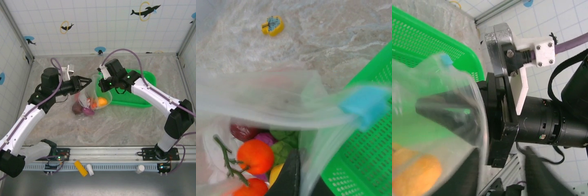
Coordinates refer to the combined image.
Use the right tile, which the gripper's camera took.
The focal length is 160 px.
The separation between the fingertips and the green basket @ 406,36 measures 39 centimetres.
